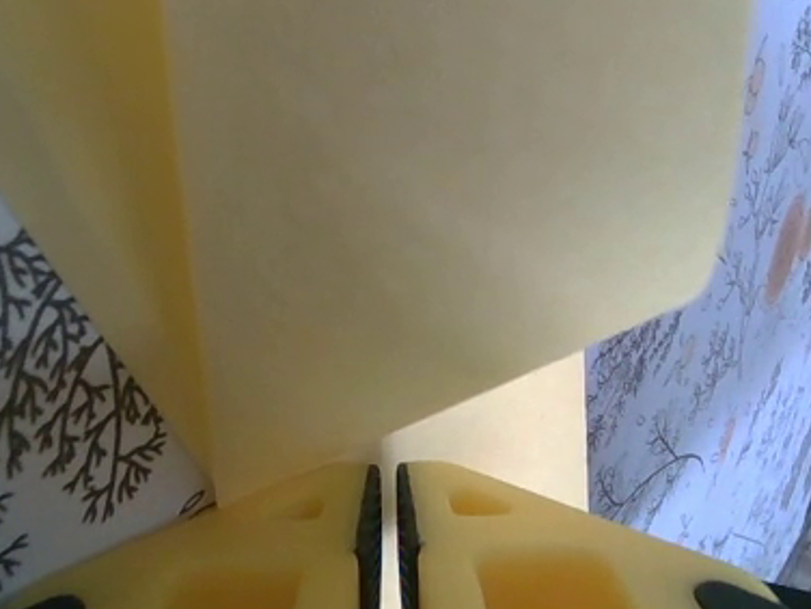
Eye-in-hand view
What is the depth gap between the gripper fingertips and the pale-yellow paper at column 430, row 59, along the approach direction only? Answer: about 1.0 cm
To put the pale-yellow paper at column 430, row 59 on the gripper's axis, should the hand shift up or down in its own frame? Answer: up
